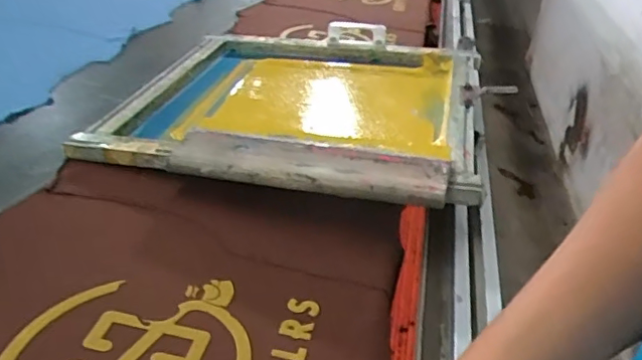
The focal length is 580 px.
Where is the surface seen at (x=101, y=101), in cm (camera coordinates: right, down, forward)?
(-37.0, -13.3, 97.6)

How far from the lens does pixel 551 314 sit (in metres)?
0.324

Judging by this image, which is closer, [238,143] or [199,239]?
[199,239]

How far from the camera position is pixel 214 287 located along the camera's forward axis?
24.81 inches

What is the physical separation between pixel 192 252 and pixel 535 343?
43.9 cm

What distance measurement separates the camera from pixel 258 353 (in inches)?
22.08

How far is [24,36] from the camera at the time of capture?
1.439m

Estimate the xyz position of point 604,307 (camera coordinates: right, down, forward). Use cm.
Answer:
(16.0, 7.2, 32.8)

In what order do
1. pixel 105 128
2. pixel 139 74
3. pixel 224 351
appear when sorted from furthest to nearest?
pixel 139 74
pixel 105 128
pixel 224 351

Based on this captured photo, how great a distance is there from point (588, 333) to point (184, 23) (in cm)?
121.1

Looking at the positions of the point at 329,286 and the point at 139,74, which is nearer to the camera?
the point at 329,286

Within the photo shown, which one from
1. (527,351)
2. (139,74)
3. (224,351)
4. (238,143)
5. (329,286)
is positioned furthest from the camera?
(139,74)

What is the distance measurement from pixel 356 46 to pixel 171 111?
42.6 cm

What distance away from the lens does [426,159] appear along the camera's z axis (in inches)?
29.10

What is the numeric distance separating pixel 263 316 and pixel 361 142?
0.280 metres

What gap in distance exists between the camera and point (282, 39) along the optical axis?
1223mm

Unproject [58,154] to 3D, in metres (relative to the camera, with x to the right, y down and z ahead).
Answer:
(-0.377, -0.037, 0.836)

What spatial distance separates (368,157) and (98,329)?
0.373 m

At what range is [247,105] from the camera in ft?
3.231

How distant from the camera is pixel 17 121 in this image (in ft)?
2.903

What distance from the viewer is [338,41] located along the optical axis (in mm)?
1201

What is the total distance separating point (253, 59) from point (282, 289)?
635 millimetres
